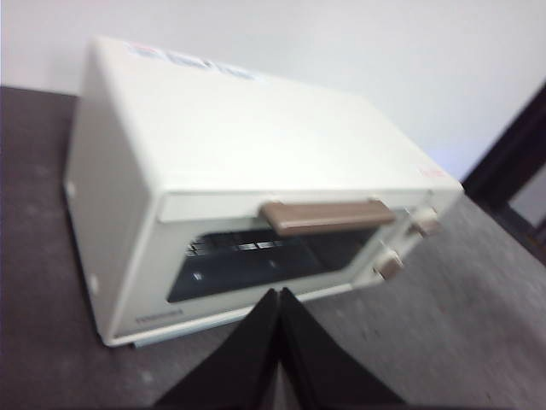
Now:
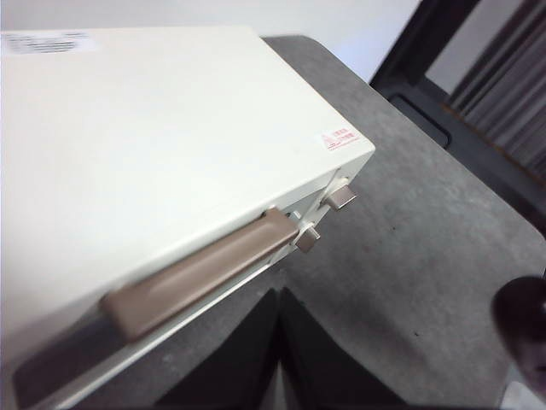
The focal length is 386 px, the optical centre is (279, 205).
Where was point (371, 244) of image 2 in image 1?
[447, 307]
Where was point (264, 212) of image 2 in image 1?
[370, 200]
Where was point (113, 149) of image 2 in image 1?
[275, 130]
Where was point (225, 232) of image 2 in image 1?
[342, 198]
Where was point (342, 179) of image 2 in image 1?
[430, 209]
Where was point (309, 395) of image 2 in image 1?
on the gripper
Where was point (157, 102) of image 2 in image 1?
[301, 117]
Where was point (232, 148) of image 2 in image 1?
[350, 153]
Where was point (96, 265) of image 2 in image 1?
[266, 178]
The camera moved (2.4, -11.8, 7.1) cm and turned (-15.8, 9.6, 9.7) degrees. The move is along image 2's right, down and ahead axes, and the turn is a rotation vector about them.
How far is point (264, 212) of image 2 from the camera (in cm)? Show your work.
Same point in image 1: (370, 200)
Lens distortion: small
With the camera's turn undone = (370, 200) rotated by (15.8, -9.6, -9.7) degrees = (295, 82)
Disparity in y = 82 − 212 = -130 px
Pixels from centre = 82 − 205 = -123 px
Depth = (focal length × move down − pixels from centre × move ahead) ÷ disparity = (386 × (-11.8) − (-123) × 7.1) ÷ (-130) = (-4554.8 − (-873.3)) ÷ (-130) = -3681.5 ÷ (-130) = 28.3 cm
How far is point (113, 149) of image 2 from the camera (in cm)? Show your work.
Same point in image 1: (275, 130)
Lens distortion: small
With the camera's turn undone = (275, 130) rotated by (15.8, -9.6, -9.7) degrees = (182, 15)
Disparity in y = 15 − 149 = -134 px
Pixels from centre = 15 − 205 = -190 px
Depth = (focal length × move down − pixels from centre × move ahead) ÷ disparity = (386 × (-11.8) − (-190) × 7.1) ÷ (-134) = (-4554.8 − (-1349)) ÷ (-134) = -3205.8 ÷ (-134) = 23.9 cm
